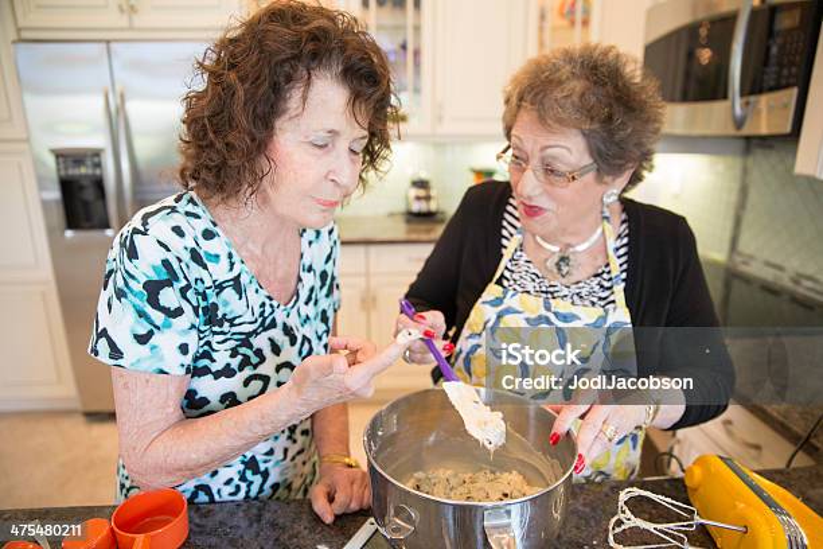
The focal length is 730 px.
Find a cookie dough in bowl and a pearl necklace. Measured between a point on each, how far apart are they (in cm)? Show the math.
Cookie dough in bowl: pixel (472, 485), depth ~ 96.7 cm
Pearl necklace: pixel (565, 253), depth ~ 121.8 cm
Gap in the image plane ~ 35.8 cm
Depth gap = 121.8 - 96.7 = 25.1 cm
Distance = sqrt(gap in the image plane**2 + depth gap**2) = sqrt(35.8**2 + 25.1**2) = 43.7 cm
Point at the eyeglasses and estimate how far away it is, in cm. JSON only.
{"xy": [542, 170], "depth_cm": 115.1}
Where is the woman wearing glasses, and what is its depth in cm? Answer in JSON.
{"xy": [576, 250], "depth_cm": 121.2}
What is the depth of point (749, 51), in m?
1.414
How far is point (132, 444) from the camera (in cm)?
90.8
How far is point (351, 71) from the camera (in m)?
0.940
